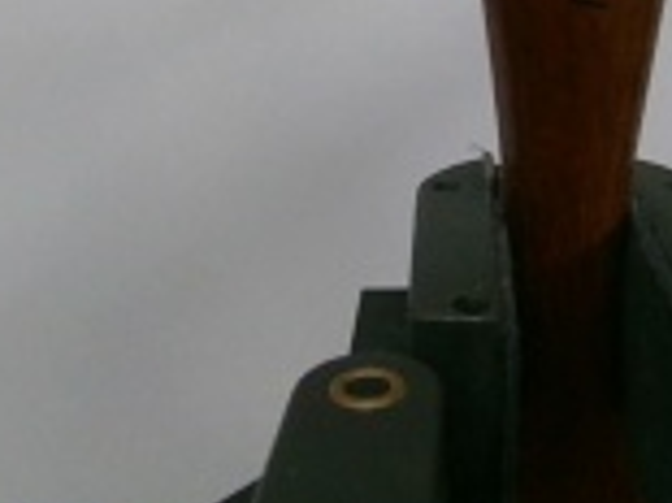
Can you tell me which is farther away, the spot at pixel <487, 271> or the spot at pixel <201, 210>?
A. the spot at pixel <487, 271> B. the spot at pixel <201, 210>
B

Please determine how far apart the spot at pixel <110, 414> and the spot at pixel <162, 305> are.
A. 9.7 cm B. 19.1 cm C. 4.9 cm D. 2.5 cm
D

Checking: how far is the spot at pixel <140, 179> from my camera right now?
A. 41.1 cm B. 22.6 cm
B

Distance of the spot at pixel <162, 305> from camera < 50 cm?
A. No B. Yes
B

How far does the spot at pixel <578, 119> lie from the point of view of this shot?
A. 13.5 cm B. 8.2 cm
B

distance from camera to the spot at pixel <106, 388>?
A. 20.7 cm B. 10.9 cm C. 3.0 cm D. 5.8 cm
A

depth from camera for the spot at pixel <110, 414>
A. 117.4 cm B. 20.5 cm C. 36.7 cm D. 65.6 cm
B

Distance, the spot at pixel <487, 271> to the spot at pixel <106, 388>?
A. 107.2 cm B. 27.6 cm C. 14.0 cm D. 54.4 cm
C

